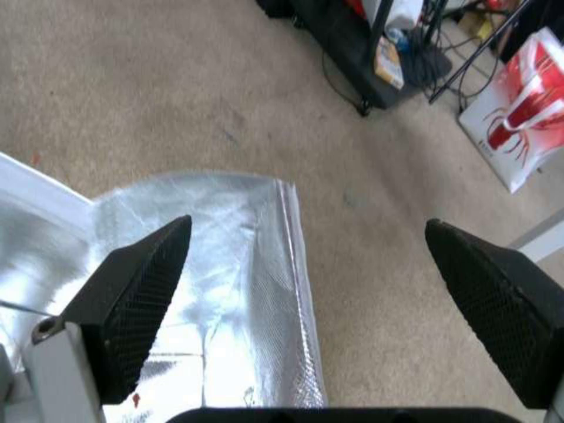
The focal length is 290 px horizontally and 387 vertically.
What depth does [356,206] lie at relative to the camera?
0.666 meters

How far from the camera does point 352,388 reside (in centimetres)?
44.2

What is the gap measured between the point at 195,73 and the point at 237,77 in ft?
0.331

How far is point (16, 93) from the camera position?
0.433 meters

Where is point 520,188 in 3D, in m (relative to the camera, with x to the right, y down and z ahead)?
(0.934, -0.071, 1.121)

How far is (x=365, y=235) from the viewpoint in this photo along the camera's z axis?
0.632 meters

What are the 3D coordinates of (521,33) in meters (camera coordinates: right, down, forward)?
(1.642, -0.934, 1.963)

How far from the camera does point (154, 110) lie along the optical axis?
54.7 centimetres

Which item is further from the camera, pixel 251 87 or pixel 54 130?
pixel 251 87

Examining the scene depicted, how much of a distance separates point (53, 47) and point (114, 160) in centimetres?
22.0

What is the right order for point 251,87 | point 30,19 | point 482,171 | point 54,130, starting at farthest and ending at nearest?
1. point 482,171
2. point 251,87
3. point 30,19
4. point 54,130

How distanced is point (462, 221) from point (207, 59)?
2.566 feet

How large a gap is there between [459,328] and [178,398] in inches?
22.70

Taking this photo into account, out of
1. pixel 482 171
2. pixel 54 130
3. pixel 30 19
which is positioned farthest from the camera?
pixel 482 171

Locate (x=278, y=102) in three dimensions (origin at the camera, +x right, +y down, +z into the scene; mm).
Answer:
(-15, -210, 725)

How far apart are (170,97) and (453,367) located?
2.279 ft

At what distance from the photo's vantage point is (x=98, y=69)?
52.9cm

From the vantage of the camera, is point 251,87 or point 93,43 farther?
point 251,87

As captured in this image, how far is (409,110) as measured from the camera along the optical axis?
1.017 m

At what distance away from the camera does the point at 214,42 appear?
28.71 inches

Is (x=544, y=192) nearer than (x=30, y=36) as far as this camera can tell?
No

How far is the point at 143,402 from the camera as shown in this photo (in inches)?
12.58

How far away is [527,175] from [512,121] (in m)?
0.163
